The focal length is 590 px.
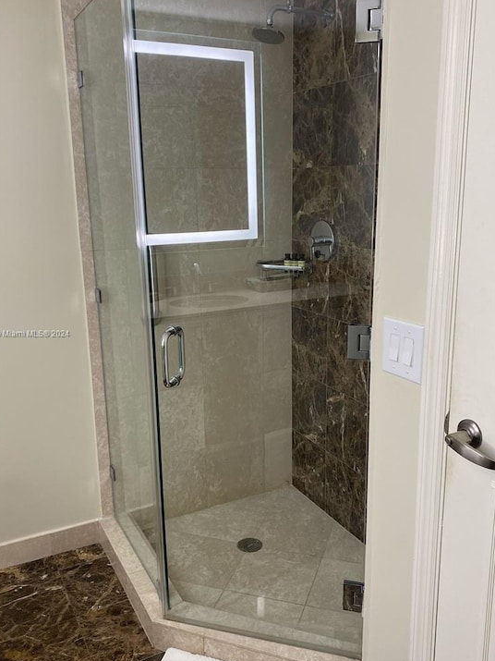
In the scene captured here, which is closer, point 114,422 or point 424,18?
point 424,18

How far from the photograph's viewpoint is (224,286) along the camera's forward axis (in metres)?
2.14

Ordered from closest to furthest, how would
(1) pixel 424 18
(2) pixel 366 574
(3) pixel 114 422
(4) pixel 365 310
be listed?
(1) pixel 424 18 → (2) pixel 366 574 → (4) pixel 365 310 → (3) pixel 114 422

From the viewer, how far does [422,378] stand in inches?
52.0

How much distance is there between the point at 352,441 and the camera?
2.02 meters

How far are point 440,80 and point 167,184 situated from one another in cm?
103

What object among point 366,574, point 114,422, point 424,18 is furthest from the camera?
point 114,422

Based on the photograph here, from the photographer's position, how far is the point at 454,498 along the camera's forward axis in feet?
4.24

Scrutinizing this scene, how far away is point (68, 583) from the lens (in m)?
2.27

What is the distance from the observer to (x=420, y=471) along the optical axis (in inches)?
53.4

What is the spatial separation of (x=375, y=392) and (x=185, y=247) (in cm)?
89

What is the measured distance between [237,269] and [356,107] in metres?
0.68

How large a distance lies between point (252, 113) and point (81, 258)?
0.87m

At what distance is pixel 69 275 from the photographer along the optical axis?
2315mm

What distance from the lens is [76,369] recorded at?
240 centimetres

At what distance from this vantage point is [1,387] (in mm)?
2262

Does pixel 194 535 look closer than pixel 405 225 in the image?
No

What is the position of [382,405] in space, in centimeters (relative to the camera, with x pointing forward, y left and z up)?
(148, -34, -19)

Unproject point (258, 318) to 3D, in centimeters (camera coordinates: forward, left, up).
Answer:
(220, -4, 5)

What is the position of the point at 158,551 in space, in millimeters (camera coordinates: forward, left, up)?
(2045, 312, -773)

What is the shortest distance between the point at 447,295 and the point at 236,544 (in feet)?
4.36

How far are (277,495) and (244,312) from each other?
0.73m

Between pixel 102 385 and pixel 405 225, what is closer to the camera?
pixel 405 225
